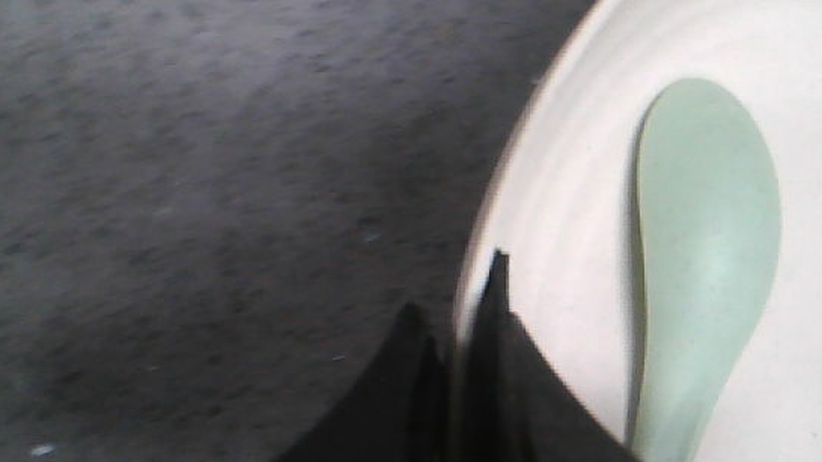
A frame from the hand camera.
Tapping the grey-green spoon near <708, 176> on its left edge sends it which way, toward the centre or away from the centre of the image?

Away from the centre.

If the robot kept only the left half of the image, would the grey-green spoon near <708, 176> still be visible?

No.

